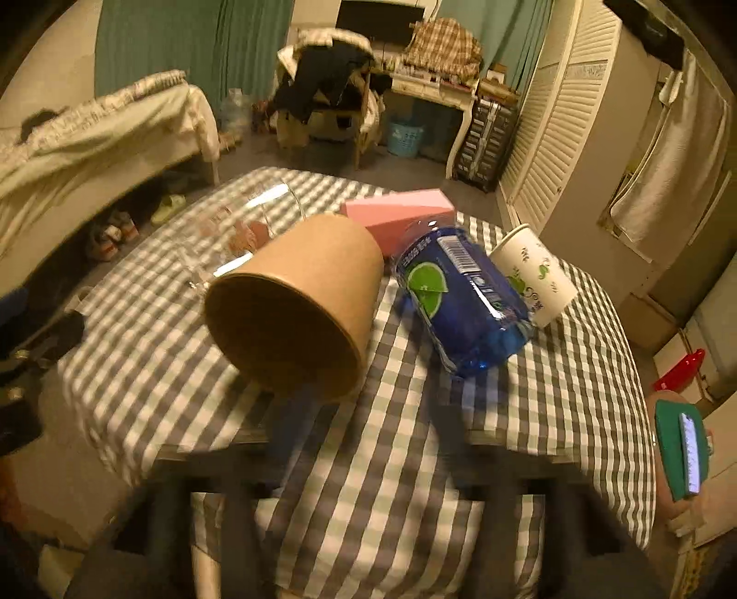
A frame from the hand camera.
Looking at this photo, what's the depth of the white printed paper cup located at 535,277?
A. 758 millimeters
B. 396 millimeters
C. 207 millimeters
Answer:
C
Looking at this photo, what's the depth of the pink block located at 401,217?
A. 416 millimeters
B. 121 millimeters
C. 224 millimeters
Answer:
C
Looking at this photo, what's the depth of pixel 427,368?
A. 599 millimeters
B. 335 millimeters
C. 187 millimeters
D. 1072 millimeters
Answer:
C
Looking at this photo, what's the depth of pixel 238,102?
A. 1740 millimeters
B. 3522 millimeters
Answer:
A
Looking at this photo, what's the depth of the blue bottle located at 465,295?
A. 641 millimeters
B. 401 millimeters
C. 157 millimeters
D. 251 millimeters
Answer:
C
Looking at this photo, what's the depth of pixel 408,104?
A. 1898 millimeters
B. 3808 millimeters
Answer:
A
